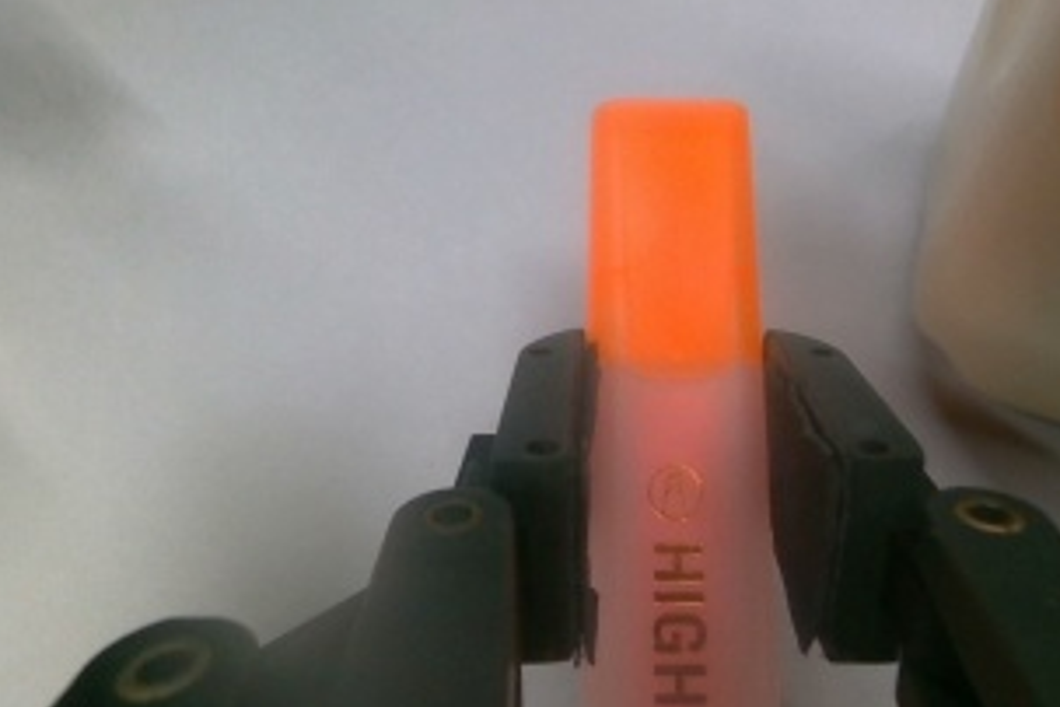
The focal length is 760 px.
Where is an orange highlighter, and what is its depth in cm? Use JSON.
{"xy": [683, 659], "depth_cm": 7.4}
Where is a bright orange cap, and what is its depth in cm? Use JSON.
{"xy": [673, 260], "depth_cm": 8.5}
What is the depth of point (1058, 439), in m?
0.13
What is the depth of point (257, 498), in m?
0.14
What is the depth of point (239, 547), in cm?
13.8
